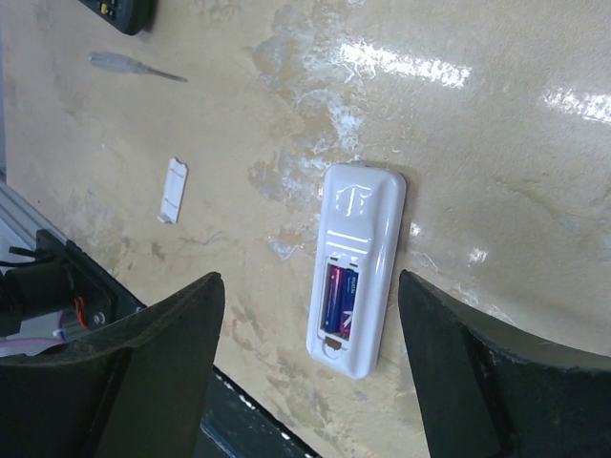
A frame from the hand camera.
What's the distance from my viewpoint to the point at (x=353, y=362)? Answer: 23.1 cm
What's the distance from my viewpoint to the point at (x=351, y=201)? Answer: 21.4 cm
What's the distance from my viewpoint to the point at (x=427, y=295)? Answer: 11.4 cm
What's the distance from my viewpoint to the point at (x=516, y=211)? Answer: 18.5 cm
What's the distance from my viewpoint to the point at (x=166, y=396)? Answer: 9.2 cm
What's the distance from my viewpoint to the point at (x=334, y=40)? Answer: 22.6 cm
